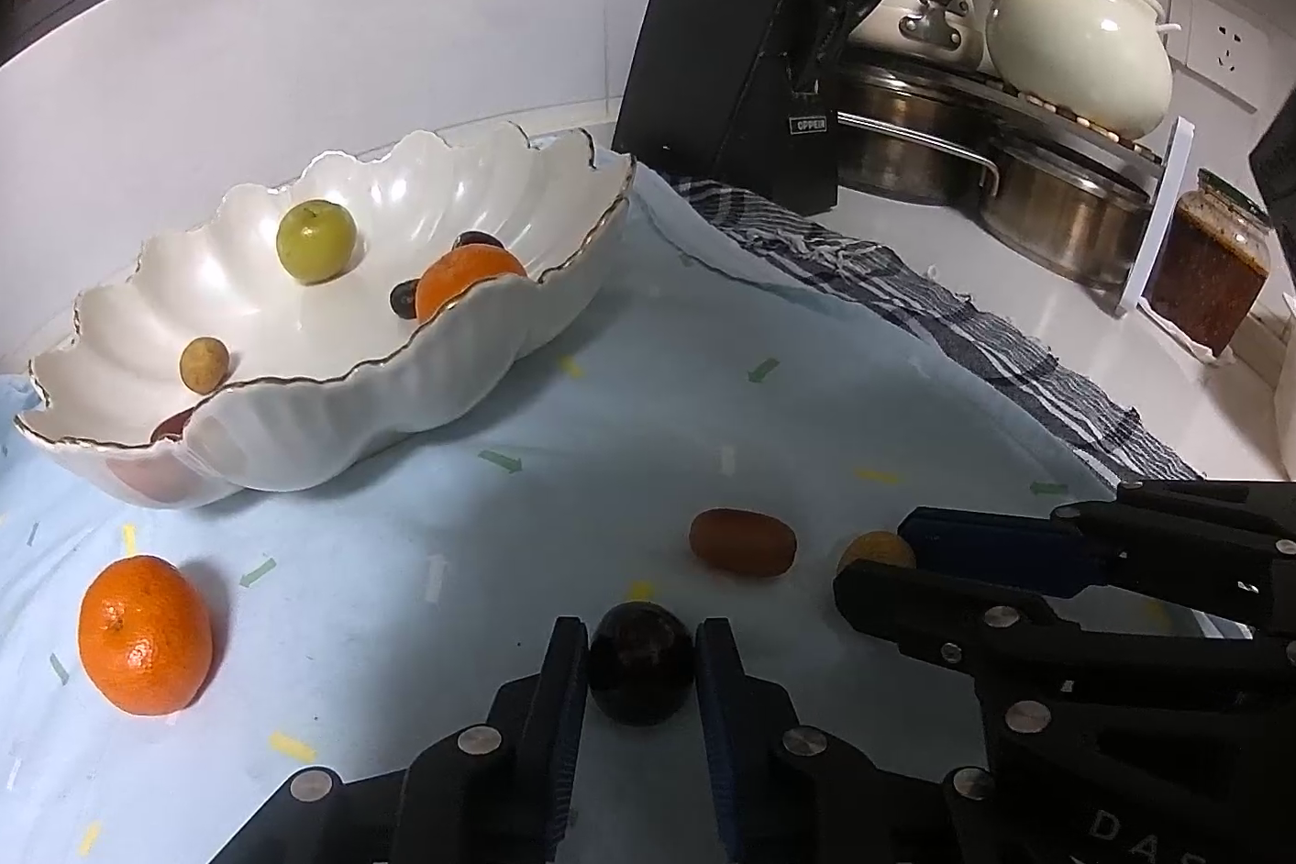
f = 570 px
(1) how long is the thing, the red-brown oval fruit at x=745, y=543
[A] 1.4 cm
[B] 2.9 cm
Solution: [B] 2.9 cm
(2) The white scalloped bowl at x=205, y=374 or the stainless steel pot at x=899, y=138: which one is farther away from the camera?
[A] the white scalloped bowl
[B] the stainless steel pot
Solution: [B] the stainless steel pot
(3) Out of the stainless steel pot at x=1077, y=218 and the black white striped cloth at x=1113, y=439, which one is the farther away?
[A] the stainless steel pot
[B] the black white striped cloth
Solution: [A] the stainless steel pot
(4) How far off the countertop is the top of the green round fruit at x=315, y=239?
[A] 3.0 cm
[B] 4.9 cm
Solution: [B] 4.9 cm
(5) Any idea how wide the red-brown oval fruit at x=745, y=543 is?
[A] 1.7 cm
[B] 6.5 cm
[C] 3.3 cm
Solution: [A] 1.7 cm
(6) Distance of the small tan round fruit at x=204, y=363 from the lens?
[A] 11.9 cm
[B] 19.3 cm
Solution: [B] 19.3 cm
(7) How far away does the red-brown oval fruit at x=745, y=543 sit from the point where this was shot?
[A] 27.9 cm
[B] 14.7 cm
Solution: [B] 14.7 cm
